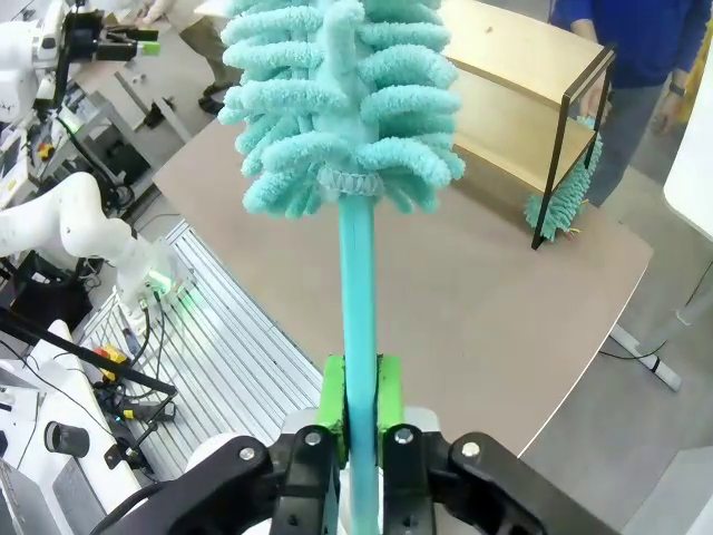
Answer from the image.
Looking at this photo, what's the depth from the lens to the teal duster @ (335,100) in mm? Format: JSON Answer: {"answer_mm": 93}
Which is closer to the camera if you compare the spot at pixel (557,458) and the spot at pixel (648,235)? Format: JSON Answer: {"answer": "spot at pixel (557,458)"}
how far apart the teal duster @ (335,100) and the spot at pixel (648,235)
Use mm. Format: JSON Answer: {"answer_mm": 2025}
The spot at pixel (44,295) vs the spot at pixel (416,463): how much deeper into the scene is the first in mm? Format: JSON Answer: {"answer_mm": 1722}
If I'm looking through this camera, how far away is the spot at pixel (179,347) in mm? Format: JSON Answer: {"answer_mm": 980}
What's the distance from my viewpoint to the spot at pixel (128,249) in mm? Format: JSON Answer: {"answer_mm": 926}
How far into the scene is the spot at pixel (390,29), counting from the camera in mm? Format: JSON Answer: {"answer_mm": 92}
